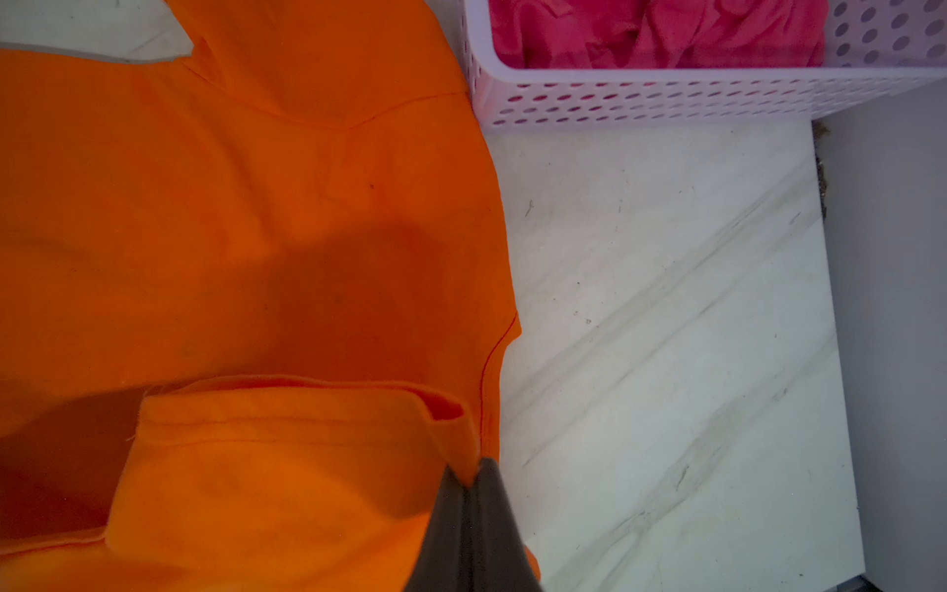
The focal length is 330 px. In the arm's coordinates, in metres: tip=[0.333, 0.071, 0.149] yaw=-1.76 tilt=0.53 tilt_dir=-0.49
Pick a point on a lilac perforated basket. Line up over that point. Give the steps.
Lilac perforated basket: pixel (640, 97)
Where the gripper would land: (436, 379)
Error right in the picture ≈ 0.116 m
Error up in the picture ≈ 0.165 m
Picture right, in the arm's axes = (cos(yaw), sin(yaw)) = (cos(-1.76), sin(-1.76)) = (-0.188, -0.982)
Picture up, in the arm's axes = (-sin(yaw), cos(yaw)) = (0.982, -0.188)
Move = error right * picture right + error up * picture up = 0.116 * (-0.188, -0.982) + 0.165 * (0.982, -0.188) = (0.140, -0.145) m
Target = tip + move = (0.333, 0.071) + (0.140, -0.145) = (0.473, -0.074) m
Distance to move = sqrt(0.140^2 + (-0.145)^2) = 0.202 m
Lined up to begin with (within 0.02 m)? 0.202 >= 0.02, so no
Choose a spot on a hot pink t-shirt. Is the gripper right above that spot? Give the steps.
Hot pink t-shirt: pixel (640, 31)
Where the gripper would land: (436, 379)
Error right in the picture ≈ 0.125 m
Error up in the picture ≈ 0.212 m
Picture right, in the arm's axes = (cos(yaw), sin(yaw)) = (cos(-1.76), sin(-1.76)) = (-0.188, -0.982)
Picture up, in the arm's axes = (-sin(yaw), cos(yaw)) = (0.982, -0.188)
Move = error right * picture right + error up * picture up = 0.125 * (-0.188, -0.982) + 0.212 * (0.982, -0.188) = (0.185, -0.163) m
Target = tip + move = (0.333, 0.071) + (0.185, -0.163) = (0.518, -0.092) m
Distance to move = sqrt(0.185^2 + (-0.163)^2) = 0.247 m
Lined up (within 0.02 m)? 0.247 >= 0.02, so no
